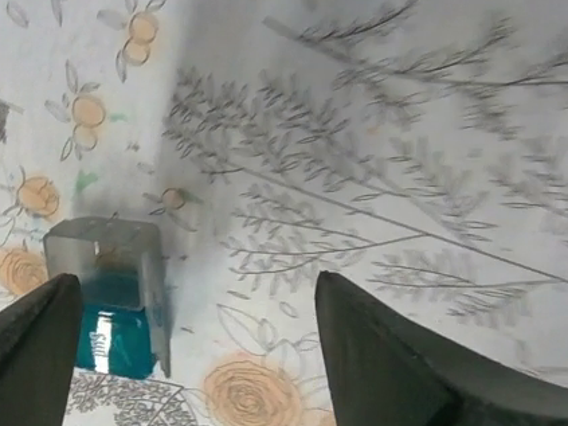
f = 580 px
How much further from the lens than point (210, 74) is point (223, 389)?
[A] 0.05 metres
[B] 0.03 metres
[A] 0.05 metres
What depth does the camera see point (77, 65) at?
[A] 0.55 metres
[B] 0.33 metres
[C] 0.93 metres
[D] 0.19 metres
[D] 0.19 metres
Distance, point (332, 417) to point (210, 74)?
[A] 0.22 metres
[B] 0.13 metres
[B] 0.13 metres
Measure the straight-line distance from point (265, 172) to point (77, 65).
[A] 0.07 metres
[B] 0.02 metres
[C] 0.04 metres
[A] 0.07 metres
